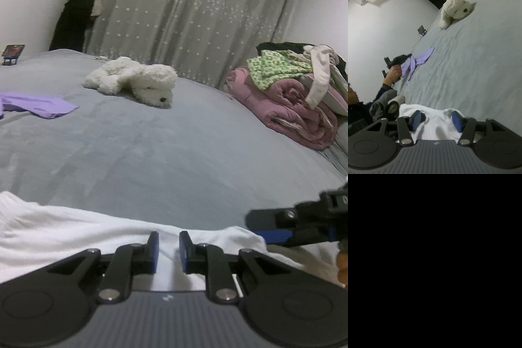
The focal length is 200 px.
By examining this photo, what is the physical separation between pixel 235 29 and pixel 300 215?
2.372 metres

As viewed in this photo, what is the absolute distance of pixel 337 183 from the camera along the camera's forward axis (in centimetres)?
60.0

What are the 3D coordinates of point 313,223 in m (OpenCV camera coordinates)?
(0.120, 0.040, 0.140)

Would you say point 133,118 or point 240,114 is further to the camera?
point 240,114

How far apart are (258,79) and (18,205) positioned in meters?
1.154

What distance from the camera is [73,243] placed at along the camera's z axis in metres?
0.126

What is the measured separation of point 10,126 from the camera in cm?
23.1

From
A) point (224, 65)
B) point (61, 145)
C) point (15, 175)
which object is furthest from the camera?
point (224, 65)

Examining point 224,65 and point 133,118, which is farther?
point 224,65

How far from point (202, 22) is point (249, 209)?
2.261 meters

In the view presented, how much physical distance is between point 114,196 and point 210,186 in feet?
0.446

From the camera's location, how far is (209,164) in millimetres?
332

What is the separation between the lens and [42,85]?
1.413ft

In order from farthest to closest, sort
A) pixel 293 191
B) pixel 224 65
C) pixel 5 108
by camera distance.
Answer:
pixel 224 65
pixel 293 191
pixel 5 108

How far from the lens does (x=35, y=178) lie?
176 millimetres

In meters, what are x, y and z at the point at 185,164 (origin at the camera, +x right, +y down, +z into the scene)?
(0.017, -0.014, 0.307)

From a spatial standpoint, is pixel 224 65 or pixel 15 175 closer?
pixel 15 175

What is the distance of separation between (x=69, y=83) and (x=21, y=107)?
261mm

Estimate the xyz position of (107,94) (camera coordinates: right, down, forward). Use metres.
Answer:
(-0.171, -0.207, 0.476)

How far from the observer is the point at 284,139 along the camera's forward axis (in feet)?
2.603

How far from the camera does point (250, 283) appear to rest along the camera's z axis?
0.230 ft

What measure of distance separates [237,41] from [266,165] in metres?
2.085

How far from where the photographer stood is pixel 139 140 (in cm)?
32.1
